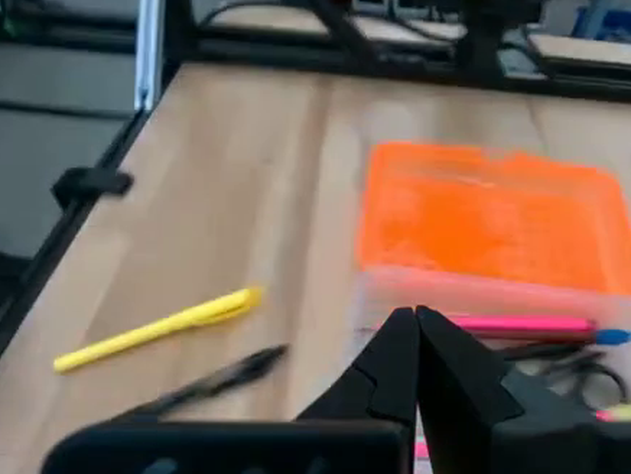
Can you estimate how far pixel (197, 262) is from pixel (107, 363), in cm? Around 9.3 centimeters.
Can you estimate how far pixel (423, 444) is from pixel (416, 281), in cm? Around 12.3 centimeters.
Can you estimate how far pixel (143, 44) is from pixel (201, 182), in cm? Around 18.3 centimeters.
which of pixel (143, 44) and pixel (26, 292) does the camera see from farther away Pixel (143, 44).
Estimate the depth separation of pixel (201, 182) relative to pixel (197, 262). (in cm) Around 6.4 centimeters.
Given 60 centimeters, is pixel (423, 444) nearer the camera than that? Yes.
